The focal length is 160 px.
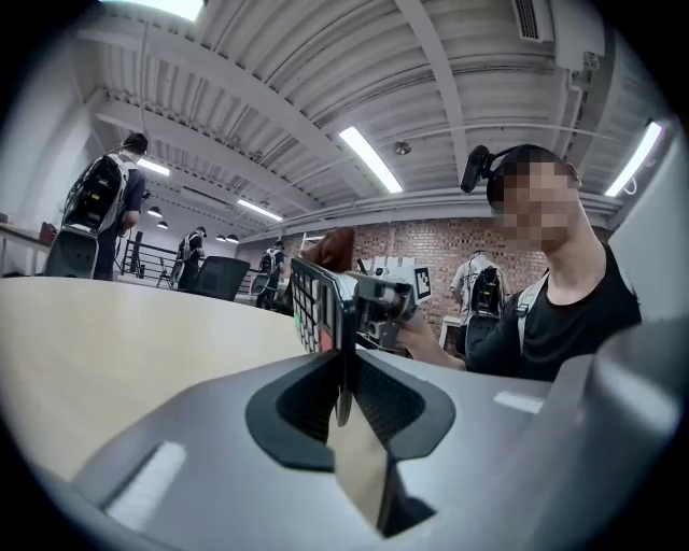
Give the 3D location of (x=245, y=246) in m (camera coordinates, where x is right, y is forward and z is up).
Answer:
(-3.095, 4.703, 0.788)

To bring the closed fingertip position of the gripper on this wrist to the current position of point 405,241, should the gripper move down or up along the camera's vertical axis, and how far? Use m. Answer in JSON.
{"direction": "up", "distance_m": 0.580}

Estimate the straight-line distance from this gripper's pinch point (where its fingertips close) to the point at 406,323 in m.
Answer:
0.181

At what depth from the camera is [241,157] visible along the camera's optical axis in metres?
2.350

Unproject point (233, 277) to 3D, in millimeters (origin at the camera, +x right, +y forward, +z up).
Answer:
(-827, 1085, -42)

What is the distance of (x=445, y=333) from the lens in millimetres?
1676

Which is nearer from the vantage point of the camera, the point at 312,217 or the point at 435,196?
the point at 435,196

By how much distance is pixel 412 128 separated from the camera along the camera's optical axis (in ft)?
5.126

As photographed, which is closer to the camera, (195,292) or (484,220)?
(195,292)

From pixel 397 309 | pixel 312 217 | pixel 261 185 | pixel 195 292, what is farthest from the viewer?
pixel 312 217

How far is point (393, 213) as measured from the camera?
2.919 meters

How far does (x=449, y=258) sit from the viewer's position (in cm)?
221.2

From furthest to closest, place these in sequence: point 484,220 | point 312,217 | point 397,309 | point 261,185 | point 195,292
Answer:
point 312,217 → point 261,185 → point 484,220 → point 195,292 → point 397,309

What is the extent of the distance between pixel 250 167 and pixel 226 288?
274.9 centimetres

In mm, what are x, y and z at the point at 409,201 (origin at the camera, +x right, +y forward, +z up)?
(1138, 2527, 1195)

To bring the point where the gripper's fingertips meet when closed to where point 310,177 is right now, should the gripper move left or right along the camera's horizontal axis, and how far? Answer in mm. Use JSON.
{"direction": "left", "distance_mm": 663}

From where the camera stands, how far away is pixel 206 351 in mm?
256

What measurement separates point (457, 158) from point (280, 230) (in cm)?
446.8

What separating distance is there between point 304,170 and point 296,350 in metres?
3.332

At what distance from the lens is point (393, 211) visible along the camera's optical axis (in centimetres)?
292.7

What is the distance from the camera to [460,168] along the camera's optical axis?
1653 mm

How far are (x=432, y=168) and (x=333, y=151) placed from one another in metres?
1.568

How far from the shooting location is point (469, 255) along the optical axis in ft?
6.693

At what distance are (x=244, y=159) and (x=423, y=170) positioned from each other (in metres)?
3.186

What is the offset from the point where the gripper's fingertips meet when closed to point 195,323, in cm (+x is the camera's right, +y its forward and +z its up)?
(-42.0, 23.8, -9.2)

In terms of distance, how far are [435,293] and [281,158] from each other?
3484mm

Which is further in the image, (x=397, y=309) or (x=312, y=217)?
(x=312, y=217)
